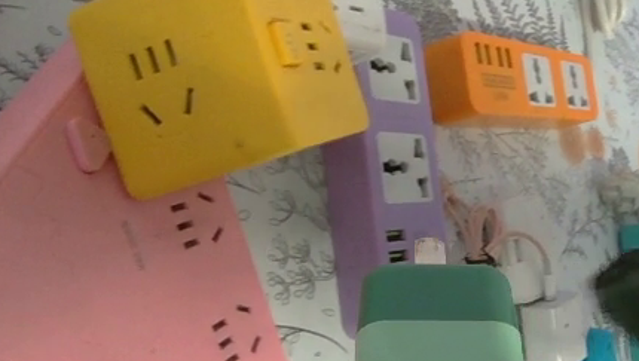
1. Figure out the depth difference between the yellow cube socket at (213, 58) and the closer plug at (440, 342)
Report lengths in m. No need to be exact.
0.08
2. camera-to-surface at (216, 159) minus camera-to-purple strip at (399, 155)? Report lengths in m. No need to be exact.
-0.12
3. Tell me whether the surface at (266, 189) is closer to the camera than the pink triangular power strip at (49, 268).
No
